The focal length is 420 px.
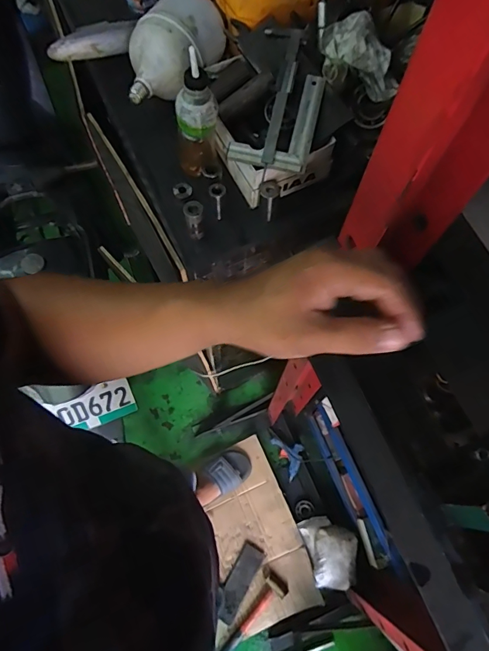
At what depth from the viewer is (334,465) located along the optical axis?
129.0 centimetres

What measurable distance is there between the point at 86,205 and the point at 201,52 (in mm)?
1057

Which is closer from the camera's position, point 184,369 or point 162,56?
point 162,56

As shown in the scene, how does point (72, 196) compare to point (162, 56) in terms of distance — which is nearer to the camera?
point (162, 56)

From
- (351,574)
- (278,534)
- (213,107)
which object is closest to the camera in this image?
(213,107)

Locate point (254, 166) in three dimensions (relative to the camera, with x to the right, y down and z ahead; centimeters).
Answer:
(1.3, -21.8, 58.0)

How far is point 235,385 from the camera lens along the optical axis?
1494mm

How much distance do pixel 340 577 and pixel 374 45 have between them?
124.1 cm

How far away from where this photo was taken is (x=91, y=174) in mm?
1540

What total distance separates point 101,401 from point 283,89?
2.650 ft

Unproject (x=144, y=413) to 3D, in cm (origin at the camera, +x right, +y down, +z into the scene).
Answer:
(-34.0, 30.0, 144.5)

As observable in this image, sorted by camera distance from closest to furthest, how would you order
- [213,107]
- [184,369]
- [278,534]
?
[213,107]
[278,534]
[184,369]

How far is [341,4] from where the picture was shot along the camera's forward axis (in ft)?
2.139

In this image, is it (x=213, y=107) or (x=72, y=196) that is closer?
(x=213, y=107)

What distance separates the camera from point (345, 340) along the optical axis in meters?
0.281

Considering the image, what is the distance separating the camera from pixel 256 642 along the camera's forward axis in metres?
1.209

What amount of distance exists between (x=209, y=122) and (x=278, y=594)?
125.1cm

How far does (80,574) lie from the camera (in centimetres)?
24.4

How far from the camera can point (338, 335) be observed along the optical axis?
279mm

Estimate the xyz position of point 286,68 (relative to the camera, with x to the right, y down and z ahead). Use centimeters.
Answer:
(6.1, -37.3, 61.4)

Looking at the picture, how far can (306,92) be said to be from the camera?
0.605m

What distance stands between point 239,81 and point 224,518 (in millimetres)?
1184

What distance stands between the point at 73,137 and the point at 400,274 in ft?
4.912
